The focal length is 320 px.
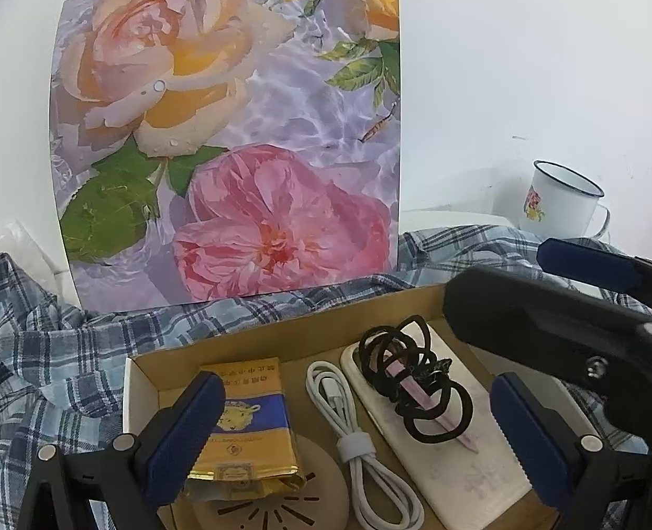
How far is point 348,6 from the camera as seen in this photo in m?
0.195

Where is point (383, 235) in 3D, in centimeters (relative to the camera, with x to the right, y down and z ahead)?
(4.9, -2.5, 27.1)

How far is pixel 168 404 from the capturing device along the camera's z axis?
0.179 m

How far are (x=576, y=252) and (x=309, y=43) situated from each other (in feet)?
0.744

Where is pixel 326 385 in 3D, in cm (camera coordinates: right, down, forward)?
(-0.1, 7.4, 18.8)

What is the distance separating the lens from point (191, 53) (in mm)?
187

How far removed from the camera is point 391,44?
213mm

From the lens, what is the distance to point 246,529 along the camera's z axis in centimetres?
11.2

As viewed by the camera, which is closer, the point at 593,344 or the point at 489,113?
the point at 593,344

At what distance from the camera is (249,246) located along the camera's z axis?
25.0 centimetres

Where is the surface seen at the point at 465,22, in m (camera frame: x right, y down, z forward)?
(0.152, -0.288, 0.270)

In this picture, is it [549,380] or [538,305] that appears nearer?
[538,305]

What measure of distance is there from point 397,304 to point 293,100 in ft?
0.550

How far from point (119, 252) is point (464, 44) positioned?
416 mm

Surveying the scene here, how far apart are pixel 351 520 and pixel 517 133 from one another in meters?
0.489

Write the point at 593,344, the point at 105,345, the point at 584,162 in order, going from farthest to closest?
the point at 584,162
the point at 105,345
the point at 593,344

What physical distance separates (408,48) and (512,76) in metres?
0.166

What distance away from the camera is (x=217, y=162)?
0.222m

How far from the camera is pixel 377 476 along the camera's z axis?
14.2cm

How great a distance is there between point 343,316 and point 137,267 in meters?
0.173

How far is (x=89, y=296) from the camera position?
23.0 centimetres

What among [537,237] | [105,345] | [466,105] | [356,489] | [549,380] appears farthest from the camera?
[466,105]

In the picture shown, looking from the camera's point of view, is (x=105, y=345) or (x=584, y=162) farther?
(x=584, y=162)
